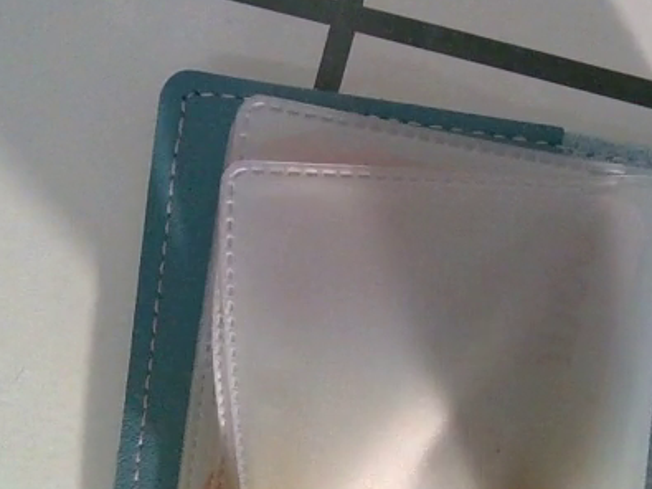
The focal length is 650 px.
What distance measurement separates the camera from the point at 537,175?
90mm

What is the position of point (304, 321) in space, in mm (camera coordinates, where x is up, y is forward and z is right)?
(-11, 91, -3)

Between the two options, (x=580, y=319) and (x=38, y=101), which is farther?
(x=38, y=101)

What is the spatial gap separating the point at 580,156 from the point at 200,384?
0.07 m

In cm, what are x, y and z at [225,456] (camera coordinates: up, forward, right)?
(-3.1, 9.3, -1.5)

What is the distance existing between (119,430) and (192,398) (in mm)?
15

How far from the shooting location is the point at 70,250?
0.11 m

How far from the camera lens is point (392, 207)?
90 millimetres

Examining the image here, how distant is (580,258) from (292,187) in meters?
0.04

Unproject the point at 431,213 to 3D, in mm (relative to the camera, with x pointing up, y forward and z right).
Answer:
(4, 90, 15)

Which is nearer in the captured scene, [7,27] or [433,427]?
[433,427]

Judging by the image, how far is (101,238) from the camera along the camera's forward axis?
107 millimetres

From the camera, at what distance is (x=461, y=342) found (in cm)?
8.9

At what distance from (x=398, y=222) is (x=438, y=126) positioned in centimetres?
1.7

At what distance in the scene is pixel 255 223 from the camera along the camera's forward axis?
9.2cm

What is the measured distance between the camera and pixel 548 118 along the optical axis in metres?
0.10

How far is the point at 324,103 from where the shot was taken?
0.10 metres

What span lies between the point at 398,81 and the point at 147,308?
0.05 m

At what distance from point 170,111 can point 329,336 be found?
0.143 ft

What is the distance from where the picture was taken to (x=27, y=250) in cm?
10.9
